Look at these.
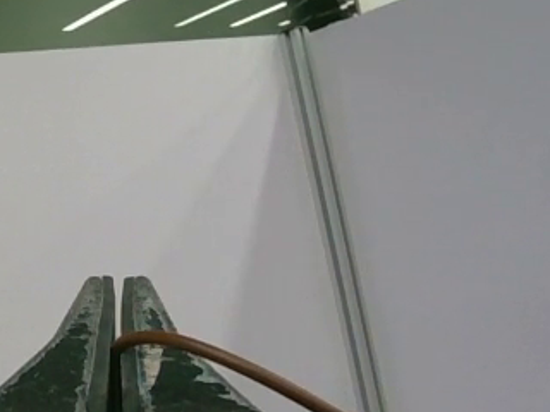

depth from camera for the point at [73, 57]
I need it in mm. roughly 800 millimetres
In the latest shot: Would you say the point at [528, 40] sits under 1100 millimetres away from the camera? yes
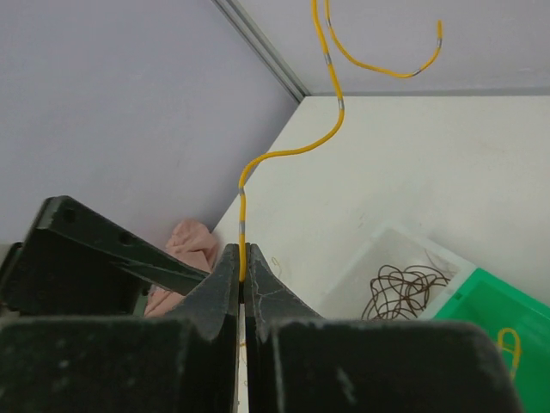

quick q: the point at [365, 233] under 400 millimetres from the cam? no
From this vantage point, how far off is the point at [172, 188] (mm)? roughly 783 millimetres
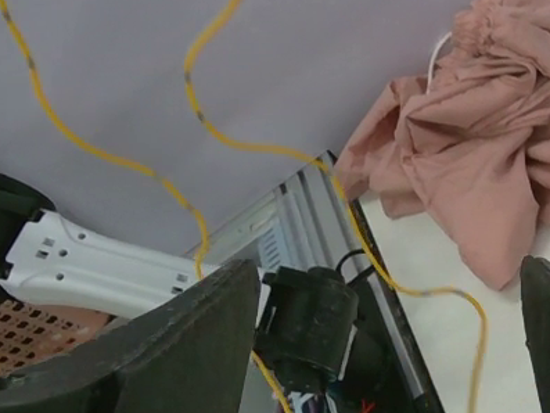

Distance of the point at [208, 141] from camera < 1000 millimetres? yes
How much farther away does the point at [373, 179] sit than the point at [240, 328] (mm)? roughly 490 millimetres
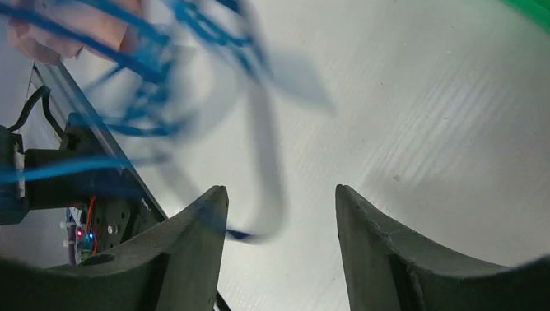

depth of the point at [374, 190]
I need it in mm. roughly 187 millimetres
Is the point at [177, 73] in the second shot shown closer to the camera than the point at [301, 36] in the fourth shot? no
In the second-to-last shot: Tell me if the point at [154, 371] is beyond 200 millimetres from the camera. no
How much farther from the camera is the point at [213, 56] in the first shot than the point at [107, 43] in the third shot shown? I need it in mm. 300 millimetres
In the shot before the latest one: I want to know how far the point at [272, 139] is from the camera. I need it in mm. roughly 758 millimetres
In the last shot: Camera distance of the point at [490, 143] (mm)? roughly 151 millimetres
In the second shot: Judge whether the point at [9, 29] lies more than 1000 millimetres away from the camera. no
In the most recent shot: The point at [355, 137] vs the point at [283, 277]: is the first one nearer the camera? yes
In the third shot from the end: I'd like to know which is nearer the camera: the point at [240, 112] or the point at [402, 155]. the point at [402, 155]
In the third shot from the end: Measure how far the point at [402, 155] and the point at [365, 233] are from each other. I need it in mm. roughly 144 millimetres
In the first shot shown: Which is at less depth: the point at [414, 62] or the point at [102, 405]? the point at [102, 405]
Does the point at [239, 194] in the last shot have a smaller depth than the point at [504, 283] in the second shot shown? yes
